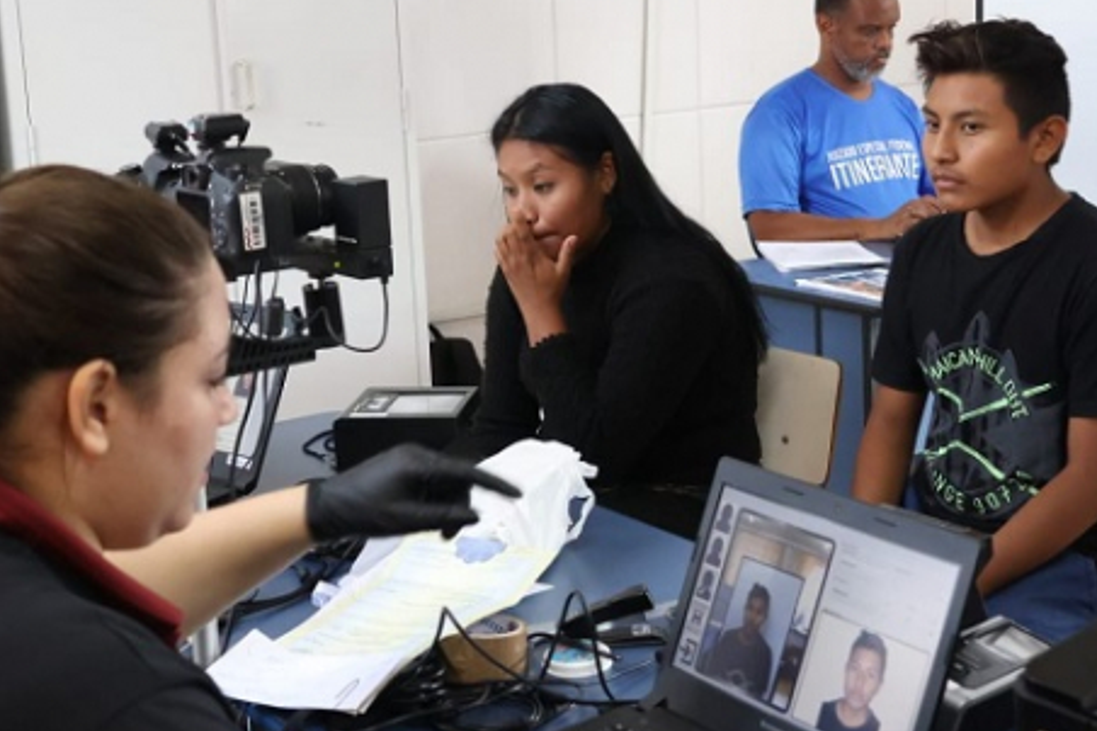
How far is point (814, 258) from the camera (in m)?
3.775
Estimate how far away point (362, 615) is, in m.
1.867
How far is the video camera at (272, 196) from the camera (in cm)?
203.1
